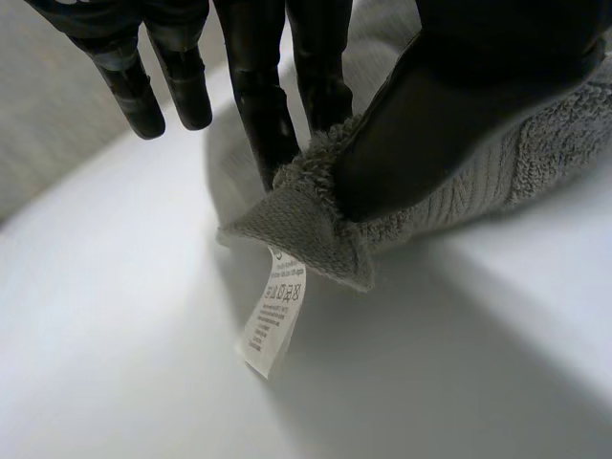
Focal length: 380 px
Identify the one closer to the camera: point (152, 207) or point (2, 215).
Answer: point (152, 207)
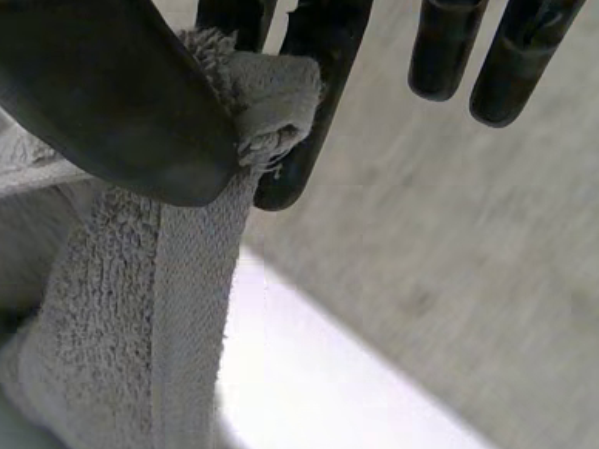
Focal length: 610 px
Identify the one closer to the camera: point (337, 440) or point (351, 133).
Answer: point (337, 440)
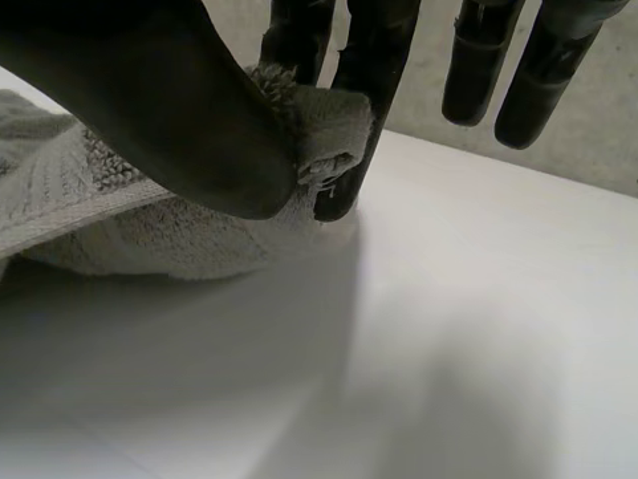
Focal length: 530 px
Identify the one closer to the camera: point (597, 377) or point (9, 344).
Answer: point (9, 344)
